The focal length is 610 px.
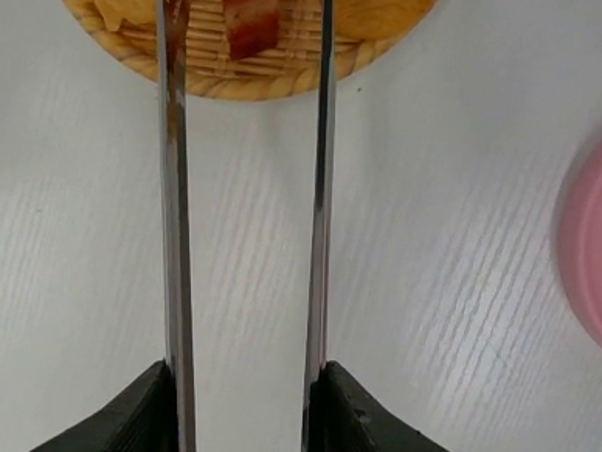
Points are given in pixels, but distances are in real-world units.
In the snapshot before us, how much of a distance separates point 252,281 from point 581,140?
0.478 feet

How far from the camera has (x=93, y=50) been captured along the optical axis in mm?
266

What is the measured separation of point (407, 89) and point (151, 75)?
103 millimetres

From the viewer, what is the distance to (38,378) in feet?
0.921

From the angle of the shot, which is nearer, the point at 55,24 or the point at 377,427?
the point at 377,427

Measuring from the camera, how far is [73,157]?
10.66 inches

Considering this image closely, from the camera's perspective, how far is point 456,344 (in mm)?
262

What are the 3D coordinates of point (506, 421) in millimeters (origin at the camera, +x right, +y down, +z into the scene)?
(89, 85, 263)

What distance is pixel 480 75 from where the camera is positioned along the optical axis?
25.4 cm

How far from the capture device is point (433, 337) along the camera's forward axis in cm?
26.3

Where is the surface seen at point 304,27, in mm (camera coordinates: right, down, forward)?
(1, -76, 244)

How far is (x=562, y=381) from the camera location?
10.22 inches

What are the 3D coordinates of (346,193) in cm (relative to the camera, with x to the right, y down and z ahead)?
(1.9, -1.3, 26.2)

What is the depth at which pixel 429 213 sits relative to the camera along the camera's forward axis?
10.22 inches

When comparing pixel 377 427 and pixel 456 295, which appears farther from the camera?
pixel 456 295

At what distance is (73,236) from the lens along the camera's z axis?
0.898ft

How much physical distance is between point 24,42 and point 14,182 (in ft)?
0.203

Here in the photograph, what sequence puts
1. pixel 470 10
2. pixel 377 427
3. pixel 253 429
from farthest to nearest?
pixel 253 429, pixel 470 10, pixel 377 427

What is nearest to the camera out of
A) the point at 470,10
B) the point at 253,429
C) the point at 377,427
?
the point at 377,427

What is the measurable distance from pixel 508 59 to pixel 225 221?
13.2 centimetres

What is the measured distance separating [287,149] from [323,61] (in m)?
0.040

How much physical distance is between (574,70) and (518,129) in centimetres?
3.0
